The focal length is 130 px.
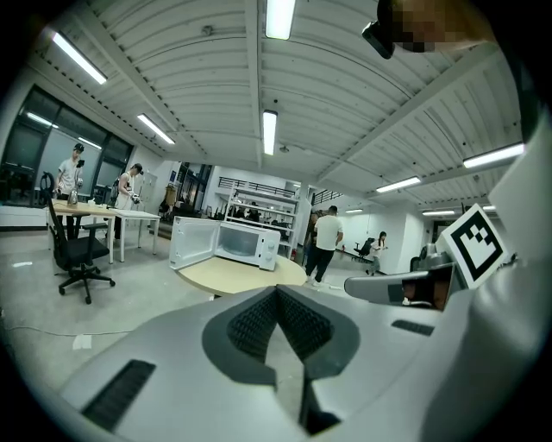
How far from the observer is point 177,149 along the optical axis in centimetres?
317.7

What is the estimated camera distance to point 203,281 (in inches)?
20.13

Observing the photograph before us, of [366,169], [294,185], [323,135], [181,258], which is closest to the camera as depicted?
[181,258]

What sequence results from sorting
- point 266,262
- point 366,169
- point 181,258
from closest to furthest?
1. point 181,258
2. point 266,262
3. point 366,169

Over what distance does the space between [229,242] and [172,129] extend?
120.91 inches

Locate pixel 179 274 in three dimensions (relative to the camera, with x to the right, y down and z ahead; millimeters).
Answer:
(-457, 258, 519)

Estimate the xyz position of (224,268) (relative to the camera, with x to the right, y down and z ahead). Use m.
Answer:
(-0.293, 0.277, 0.706)

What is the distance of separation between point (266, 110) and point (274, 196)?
7.241ft

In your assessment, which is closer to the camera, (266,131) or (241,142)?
(266,131)

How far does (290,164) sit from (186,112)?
2.873m

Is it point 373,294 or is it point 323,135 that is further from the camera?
point 323,135

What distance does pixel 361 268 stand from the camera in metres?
4.314

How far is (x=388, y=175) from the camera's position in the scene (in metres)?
2.720

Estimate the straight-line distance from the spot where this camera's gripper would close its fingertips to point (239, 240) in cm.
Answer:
91.4

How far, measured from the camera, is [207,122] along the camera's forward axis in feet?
7.067

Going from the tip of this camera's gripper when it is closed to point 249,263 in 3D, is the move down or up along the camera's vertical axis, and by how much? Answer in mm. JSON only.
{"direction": "down", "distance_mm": 242}

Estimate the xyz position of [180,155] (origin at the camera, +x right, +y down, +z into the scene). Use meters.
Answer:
(-3.110, -2.161, 3.480)

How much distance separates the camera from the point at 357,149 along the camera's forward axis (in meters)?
2.100

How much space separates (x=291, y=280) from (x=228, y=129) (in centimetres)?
309.6

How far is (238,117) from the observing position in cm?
202.4

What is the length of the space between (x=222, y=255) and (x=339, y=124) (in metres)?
2.531

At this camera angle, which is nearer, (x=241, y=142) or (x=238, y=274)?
(x=238, y=274)

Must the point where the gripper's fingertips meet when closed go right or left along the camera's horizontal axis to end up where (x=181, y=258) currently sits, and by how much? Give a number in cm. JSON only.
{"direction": "left", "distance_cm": 45.9}

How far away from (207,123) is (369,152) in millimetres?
3475

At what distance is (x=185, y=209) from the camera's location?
6.709 feet

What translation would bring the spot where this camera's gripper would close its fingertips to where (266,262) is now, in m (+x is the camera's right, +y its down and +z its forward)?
(-0.060, 0.207, 0.698)

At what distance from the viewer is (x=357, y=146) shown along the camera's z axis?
2.077 meters
